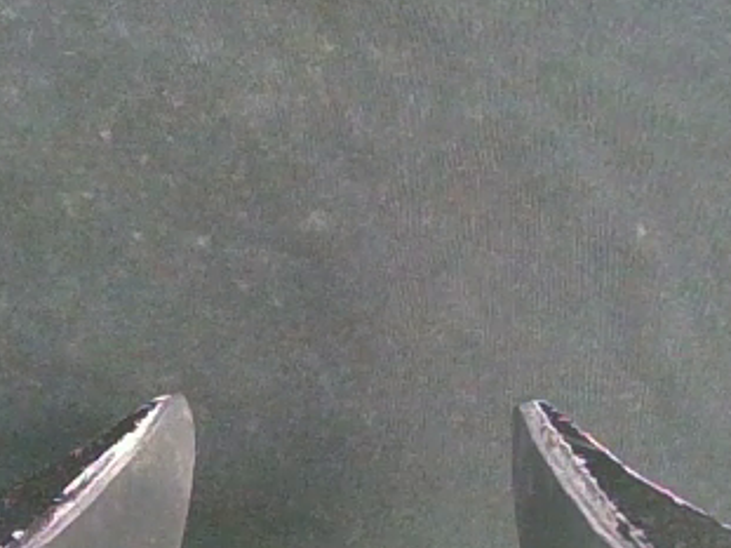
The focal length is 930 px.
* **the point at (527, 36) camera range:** 20.5 cm
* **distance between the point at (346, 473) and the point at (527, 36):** 10.2 cm
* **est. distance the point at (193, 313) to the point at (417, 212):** 5.1 cm
